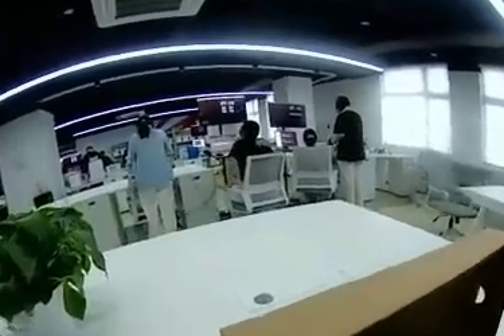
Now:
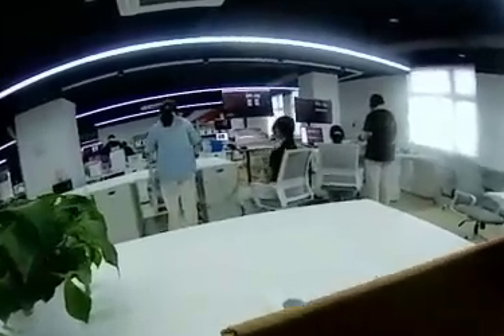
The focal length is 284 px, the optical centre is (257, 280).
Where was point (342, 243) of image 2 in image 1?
[309, 243]
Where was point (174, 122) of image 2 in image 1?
[150, 134]
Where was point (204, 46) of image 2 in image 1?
[180, 54]
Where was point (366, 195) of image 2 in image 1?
[340, 196]
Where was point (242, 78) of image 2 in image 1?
[217, 85]
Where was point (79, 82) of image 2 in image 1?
[57, 94]
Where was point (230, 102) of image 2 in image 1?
[205, 109]
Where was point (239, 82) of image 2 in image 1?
[215, 89]
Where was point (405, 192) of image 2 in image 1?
[381, 191]
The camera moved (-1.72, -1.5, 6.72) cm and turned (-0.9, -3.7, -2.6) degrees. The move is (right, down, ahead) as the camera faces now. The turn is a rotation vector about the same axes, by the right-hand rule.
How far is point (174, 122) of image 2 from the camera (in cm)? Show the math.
Match in image 1: (150, 134)
Lens distortion: too large to triangulate
Depth ≈ 223.8 cm
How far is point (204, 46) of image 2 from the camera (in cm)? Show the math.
Match in image 1: (180, 54)
Lens distortion: too large to triangulate
Depth ≈ 322.4 cm
